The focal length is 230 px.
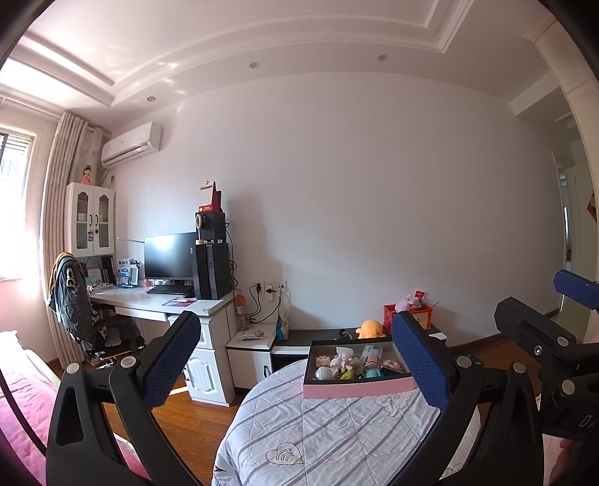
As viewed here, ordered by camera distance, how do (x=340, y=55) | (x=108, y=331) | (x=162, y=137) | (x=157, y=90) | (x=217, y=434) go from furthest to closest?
(x=162, y=137)
(x=157, y=90)
(x=340, y=55)
(x=108, y=331)
(x=217, y=434)

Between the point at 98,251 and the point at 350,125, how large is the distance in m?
2.633

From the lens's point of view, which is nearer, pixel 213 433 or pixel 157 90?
pixel 213 433

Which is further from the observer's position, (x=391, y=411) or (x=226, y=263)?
(x=226, y=263)

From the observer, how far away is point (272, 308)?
1694 millimetres

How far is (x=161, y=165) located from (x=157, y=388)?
2.294m

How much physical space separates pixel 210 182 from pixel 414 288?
5.635 feet

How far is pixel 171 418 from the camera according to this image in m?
1.012

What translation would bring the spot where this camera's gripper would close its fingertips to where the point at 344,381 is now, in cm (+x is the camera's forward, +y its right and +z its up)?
(34.0, 11.9, -28.7)

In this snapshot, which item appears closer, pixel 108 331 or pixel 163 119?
pixel 108 331

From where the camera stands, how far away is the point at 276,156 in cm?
171.2

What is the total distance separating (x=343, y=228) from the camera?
65.45 inches

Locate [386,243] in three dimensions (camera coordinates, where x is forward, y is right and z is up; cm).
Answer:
(162.8, 69.3, 2.0)

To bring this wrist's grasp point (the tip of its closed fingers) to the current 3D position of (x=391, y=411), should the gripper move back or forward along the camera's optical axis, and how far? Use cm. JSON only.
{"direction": "forward", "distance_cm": 25.2}

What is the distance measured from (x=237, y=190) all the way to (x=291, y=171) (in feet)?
1.476

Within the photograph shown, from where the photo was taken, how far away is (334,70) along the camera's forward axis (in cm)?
161.5

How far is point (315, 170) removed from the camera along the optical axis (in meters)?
1.681

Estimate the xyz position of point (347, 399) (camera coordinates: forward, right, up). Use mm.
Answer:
(459, 131, -375)

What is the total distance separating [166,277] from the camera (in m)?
1.637

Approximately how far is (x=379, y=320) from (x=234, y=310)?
109.8 centimetres

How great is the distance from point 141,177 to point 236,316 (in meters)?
1.656

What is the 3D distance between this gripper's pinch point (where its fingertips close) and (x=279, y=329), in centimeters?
148.8

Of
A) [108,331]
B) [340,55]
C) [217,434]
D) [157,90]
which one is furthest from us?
[157,90]

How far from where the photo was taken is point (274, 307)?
1.693 m

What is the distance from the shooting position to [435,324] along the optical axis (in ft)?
5.178

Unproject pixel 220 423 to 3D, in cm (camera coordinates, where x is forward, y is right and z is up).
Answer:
(105.5, -45.6, -109.6)

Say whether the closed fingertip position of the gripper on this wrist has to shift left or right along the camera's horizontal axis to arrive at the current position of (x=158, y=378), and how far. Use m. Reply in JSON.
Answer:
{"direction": "left", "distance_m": 0.052}
